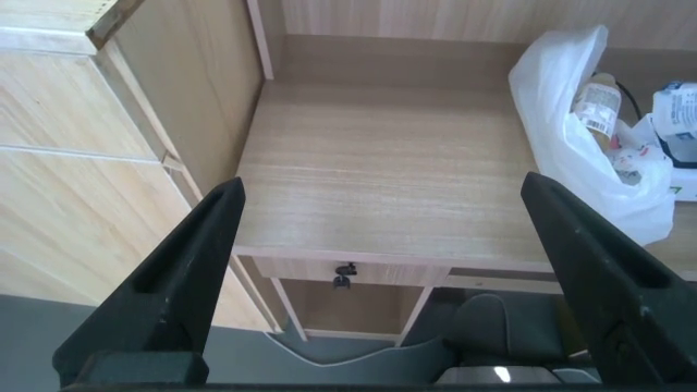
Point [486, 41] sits 61.3 cm from the camera.
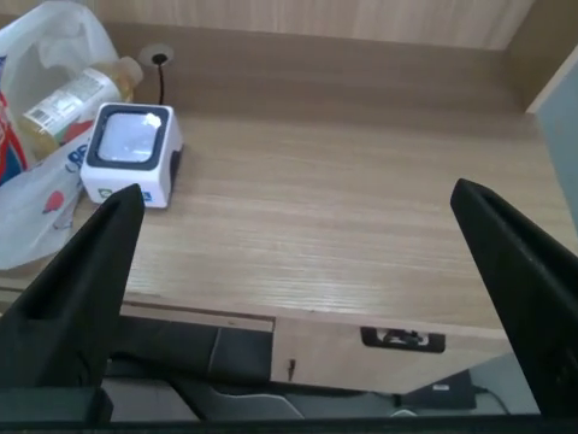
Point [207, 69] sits 50.7 cm from the camera.
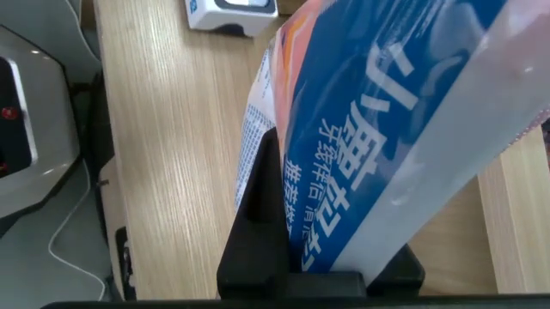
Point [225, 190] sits 31.6 cm from the camera.
